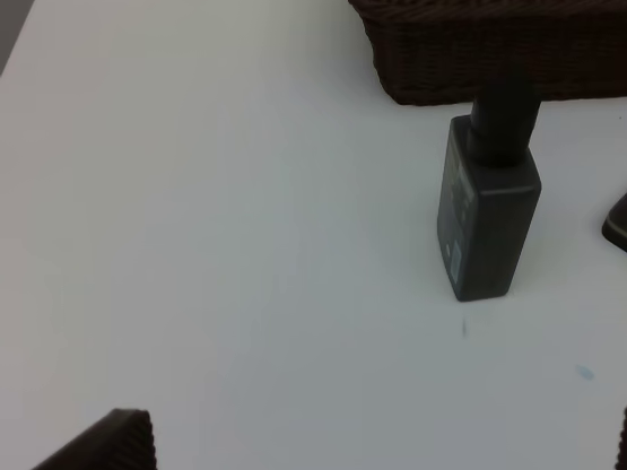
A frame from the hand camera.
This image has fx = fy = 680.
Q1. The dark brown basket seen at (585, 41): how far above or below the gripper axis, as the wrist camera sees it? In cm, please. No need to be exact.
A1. It's 3cm up.

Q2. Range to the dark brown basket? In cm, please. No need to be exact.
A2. The camera is 47cm from the dark brown basket.

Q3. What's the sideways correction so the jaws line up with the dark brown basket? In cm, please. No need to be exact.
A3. 15cm to the right to line up with the dark brown basket.

